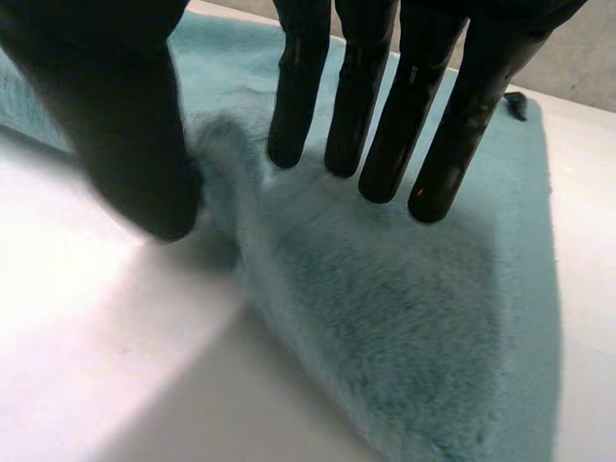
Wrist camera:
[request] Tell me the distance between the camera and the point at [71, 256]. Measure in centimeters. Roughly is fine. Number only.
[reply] 19
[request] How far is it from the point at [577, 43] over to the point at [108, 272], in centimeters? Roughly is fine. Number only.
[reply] 62
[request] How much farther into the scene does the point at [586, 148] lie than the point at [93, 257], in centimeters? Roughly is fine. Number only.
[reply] 21
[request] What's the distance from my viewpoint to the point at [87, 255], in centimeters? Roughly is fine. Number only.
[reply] 19
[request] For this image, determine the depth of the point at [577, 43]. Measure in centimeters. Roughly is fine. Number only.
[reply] 50
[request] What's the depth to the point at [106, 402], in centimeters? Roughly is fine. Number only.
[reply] 15
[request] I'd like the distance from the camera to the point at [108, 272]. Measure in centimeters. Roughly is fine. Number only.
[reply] 19
